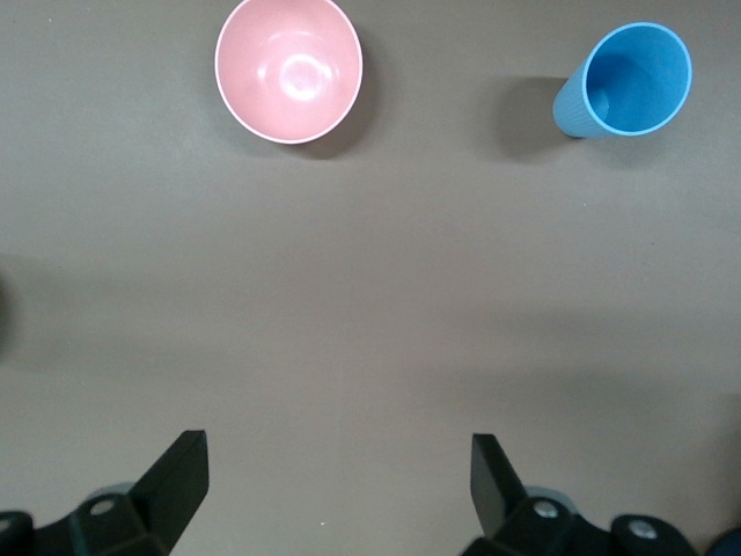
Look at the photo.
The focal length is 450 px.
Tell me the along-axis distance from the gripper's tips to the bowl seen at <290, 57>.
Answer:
The bowl seen at <290, 57> is 312 mm ahead.
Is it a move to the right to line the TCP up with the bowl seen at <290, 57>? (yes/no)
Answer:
No.
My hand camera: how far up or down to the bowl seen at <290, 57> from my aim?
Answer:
Shift 247 mm up to line up.
